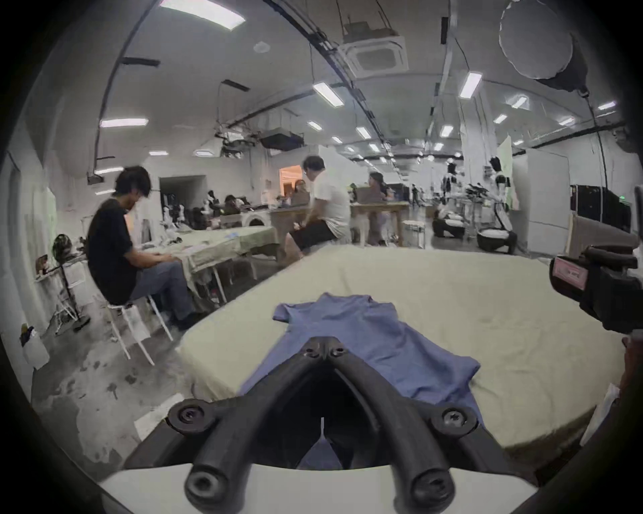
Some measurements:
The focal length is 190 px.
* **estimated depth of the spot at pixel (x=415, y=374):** 0.3 meters
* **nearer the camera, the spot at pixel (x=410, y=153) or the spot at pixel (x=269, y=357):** The spot at pixel (x=269, y=357)
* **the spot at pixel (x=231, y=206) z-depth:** 2.8 meters
